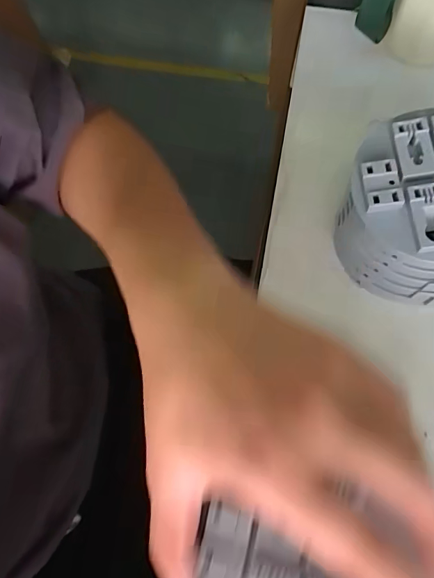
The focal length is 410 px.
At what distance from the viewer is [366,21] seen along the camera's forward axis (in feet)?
1.058

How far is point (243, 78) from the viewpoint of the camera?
1.347 m

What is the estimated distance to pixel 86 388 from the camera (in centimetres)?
40.0

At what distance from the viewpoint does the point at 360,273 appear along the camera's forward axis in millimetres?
287

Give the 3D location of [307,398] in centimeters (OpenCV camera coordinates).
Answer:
(3.6, 4.1, 15.9)

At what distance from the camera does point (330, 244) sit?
32.4cm

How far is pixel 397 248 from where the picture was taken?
0.235 m

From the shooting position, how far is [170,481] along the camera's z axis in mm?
188

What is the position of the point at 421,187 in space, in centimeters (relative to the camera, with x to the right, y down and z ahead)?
(12.2, -6.1, 23.2)

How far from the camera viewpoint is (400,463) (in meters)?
0.155

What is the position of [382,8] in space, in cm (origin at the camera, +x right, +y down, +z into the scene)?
(13.6, -22.9, 31.0)

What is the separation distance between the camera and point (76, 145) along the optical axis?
30.6 centimetres

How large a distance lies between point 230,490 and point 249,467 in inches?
0.86
